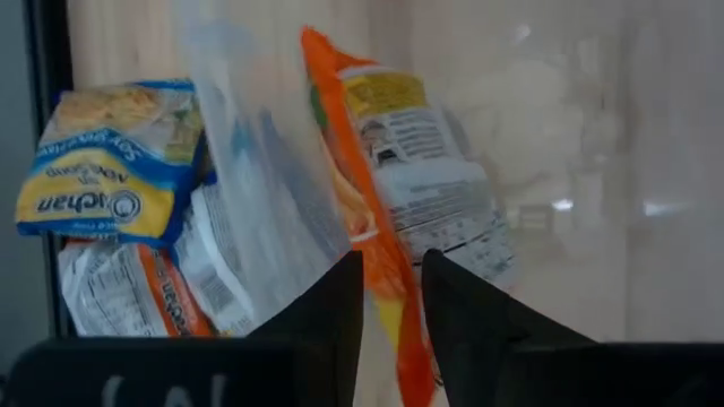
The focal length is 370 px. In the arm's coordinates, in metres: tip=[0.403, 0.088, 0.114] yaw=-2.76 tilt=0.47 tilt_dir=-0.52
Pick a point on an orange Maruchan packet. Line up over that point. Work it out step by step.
Orange Maruchan packet: pixel (389, 215)
Going straight down, the gripper lands at: (398, 270)
Offset right in the image ≈ -0.003 m
Offset up in the image ≈ 0.017 m
Image right, in the arm's axes = (cos(yaw), sin(yaw)) = (cos(-2.76), sin(-2.76)) = (-0.928, -0.372)
Image up, in the arm's axes = (-sin(yaw), cos(yaw)) = (0.372, -0.928)
Move = offset right * image right + offset up * image up = -0.003 * (-0.928, -0.372) + 0.017 * (0.372, -0.928) = (0.009, -0.015) m
New position = tip + move = (0.403, 0.088) + (0.009, -0.015) = (0.412, 0.073) m
Distance to move = sqrt(0.009^2 + (-0.015)^2) = 0.017 m
Lined up before moving (within 0.02 m)? 0.017 < 0.02, so yes
